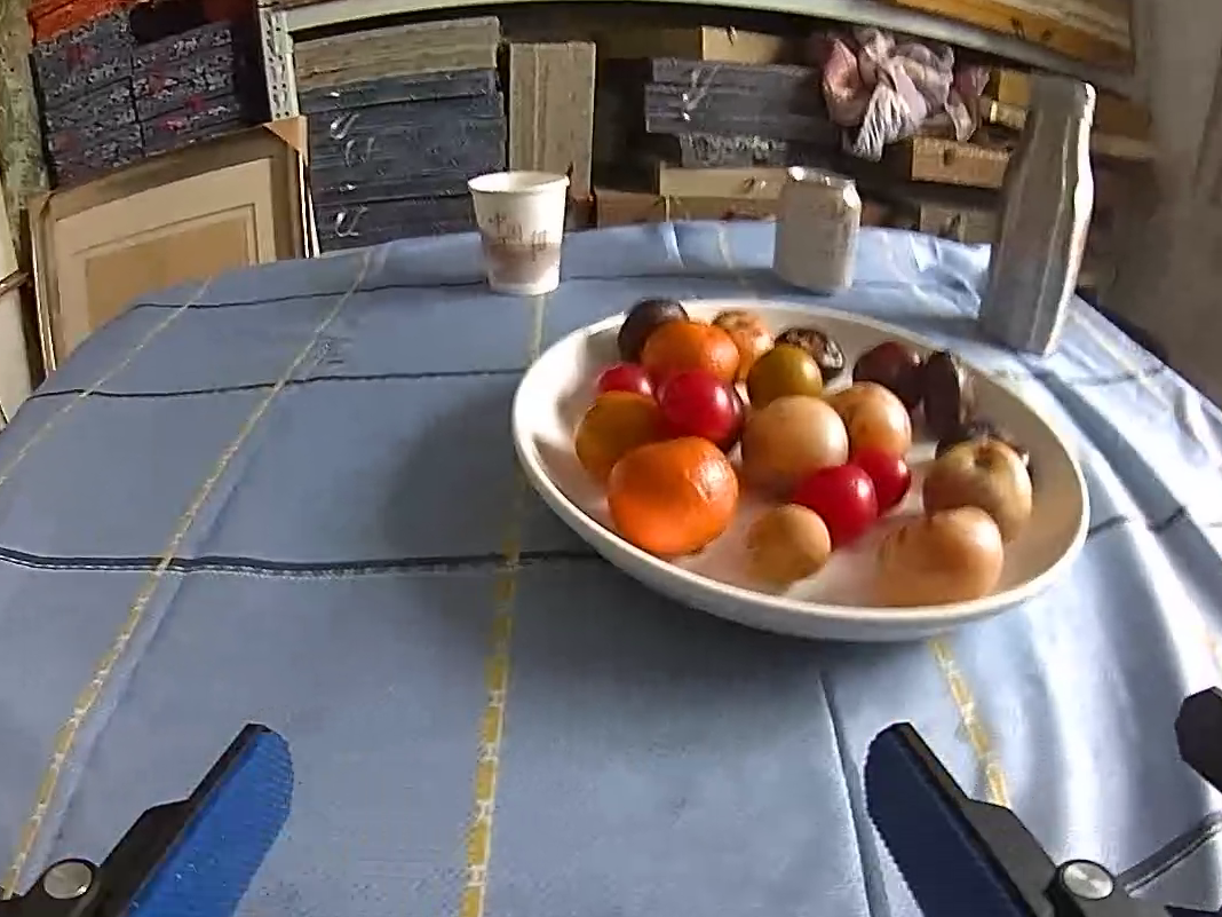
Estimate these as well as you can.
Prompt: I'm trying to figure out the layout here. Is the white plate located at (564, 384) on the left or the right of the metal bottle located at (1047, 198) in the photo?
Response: Left.

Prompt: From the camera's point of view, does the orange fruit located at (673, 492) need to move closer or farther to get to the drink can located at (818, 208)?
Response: Farther.

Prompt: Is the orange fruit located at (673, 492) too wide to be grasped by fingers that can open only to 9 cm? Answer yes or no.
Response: No.

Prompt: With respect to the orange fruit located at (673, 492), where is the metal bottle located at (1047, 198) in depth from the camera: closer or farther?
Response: Farther.

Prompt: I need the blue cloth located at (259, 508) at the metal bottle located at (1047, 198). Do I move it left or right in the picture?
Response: Right.

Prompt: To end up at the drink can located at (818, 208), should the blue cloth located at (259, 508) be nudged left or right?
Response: Right.

